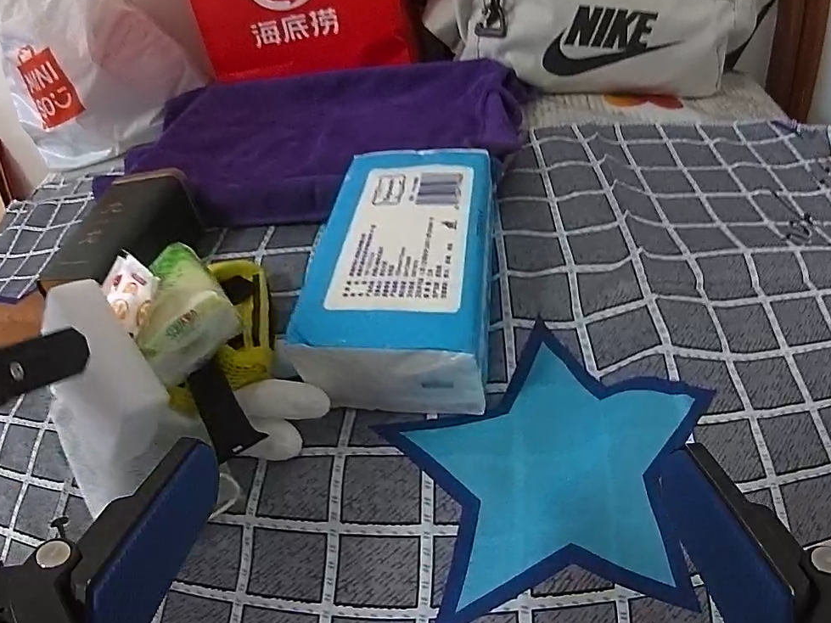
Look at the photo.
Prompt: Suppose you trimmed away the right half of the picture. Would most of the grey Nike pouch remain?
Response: no

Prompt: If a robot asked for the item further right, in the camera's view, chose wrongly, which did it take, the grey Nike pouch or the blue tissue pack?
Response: the blue tissue pack

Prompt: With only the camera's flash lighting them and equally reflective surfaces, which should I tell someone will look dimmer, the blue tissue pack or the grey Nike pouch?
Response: the grey Nike pouch

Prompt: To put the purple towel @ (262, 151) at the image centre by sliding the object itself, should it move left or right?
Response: right

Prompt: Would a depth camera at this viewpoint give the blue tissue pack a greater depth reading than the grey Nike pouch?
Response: no

